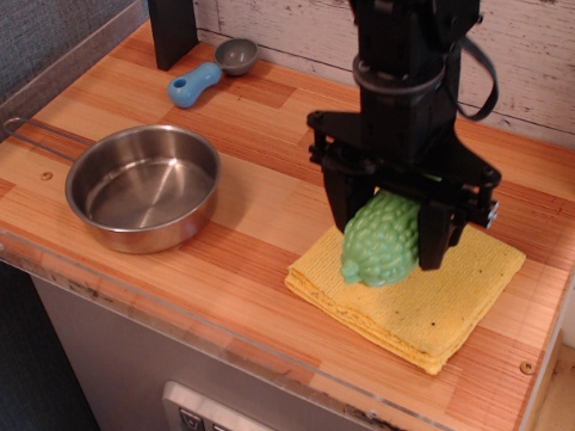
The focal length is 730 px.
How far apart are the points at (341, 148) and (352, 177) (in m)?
0.02
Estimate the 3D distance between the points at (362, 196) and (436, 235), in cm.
5.7
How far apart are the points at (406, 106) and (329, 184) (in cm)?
7.5
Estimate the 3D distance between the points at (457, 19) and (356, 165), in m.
0.10
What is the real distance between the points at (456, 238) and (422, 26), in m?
0.13
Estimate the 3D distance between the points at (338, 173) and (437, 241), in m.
0.06
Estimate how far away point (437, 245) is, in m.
0.35
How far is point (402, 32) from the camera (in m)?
0.29
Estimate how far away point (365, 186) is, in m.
0.39
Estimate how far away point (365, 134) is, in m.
0.34
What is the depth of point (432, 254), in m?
0.36
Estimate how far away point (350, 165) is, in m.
0.37
